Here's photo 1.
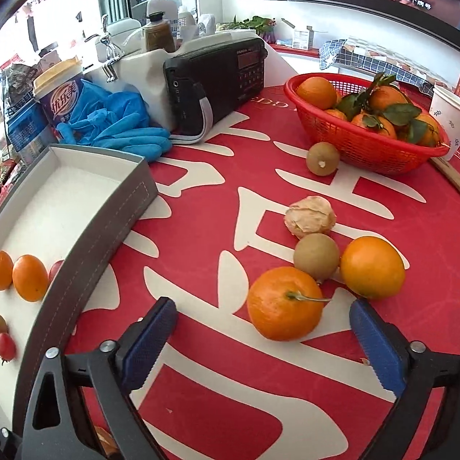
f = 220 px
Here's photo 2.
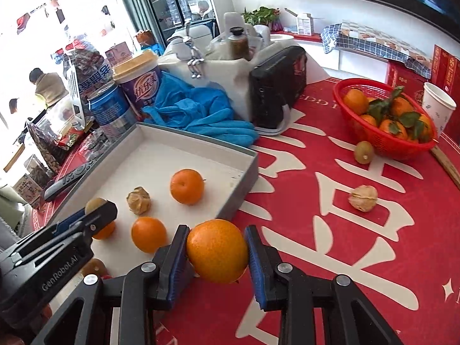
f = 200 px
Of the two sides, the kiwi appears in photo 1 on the right.
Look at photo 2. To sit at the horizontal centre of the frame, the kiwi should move left.
